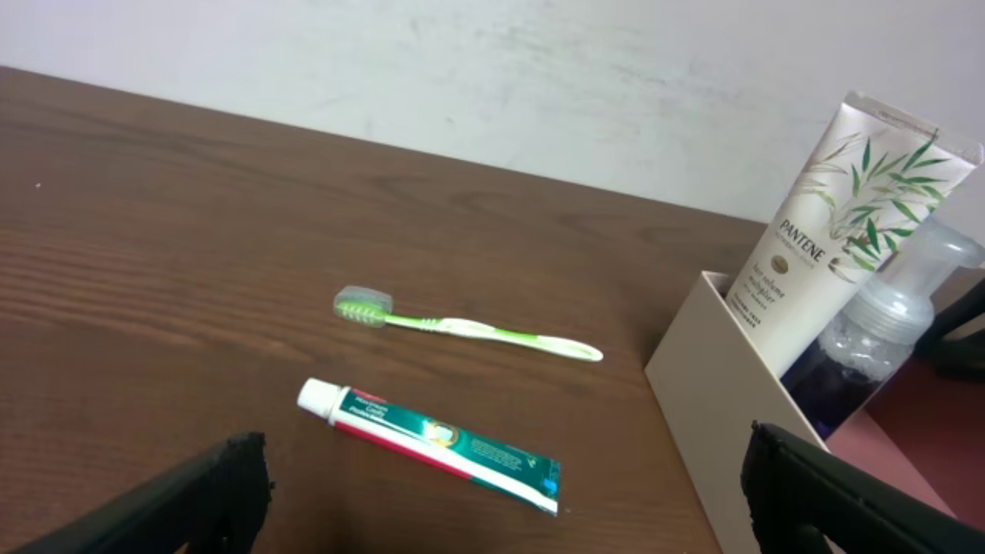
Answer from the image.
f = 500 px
Moving the tube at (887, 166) which way, right or left, would make it less off-centre in the picture?
left

If y increases upward from the bottom of the image, is the y of the bottle at (859, 348) minus the y of the tube positive or negative?
negative

Suppose the image is mirrored so that its left and right trade places. Is the tube then on the right or left side?
left

After a quarter turn clockwise of the image, which of the tube or the bottle at (859, 348) lies closer to the right edge?
the tube

Does the bottle at (859, 348) come after or before the image centre in a right-to-left scan?
before

